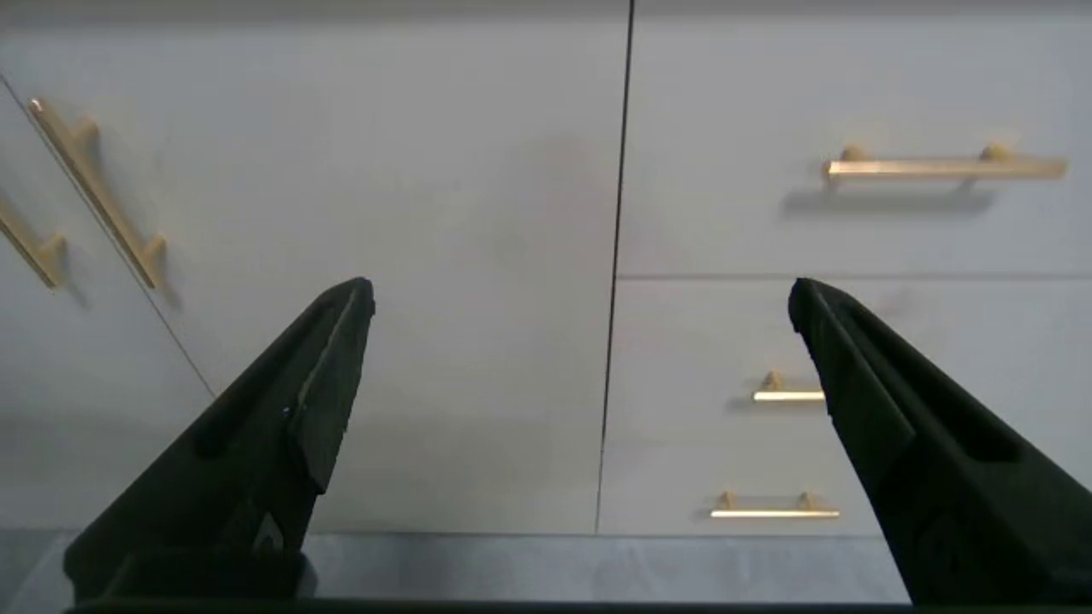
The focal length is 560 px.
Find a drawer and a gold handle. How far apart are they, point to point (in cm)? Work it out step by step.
Drawer: at (768, 84), depth ≈ 34.0 cm
Gold handle: at (999, 164), depth ≈ 35.7 cm
Offset in the image plane ≈ 16.4 cm
Depth offset = 35.7 - 34.0 = 1.7 cm
Distance = √(offset in the image plane² + depth offset²) = √(16.4² + 1.7²) = 16.5 cm
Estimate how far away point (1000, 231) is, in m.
0.414
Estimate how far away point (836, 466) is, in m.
0.618
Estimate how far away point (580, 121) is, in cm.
35.4
